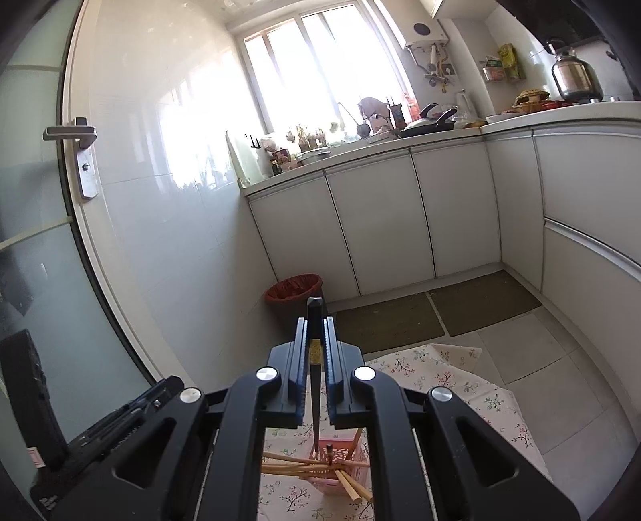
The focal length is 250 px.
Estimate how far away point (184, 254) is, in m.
0.68
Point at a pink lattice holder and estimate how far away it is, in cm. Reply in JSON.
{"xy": [361, 473], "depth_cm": 27.0}
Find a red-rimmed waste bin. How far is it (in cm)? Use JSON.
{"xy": [285, 303], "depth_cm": 98.5}
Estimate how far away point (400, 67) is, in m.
1.22
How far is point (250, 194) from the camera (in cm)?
114.0
